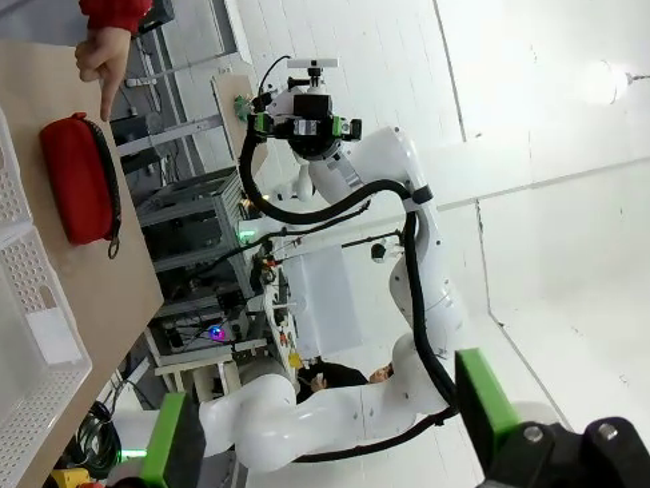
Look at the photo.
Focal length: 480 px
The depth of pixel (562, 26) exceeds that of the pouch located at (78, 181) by eleven feet.
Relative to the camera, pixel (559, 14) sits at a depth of thirteen feet.
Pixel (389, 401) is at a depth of three feet.
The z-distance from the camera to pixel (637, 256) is sixteen feet.
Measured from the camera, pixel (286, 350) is nine feet away.
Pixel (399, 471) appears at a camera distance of eleven feet.
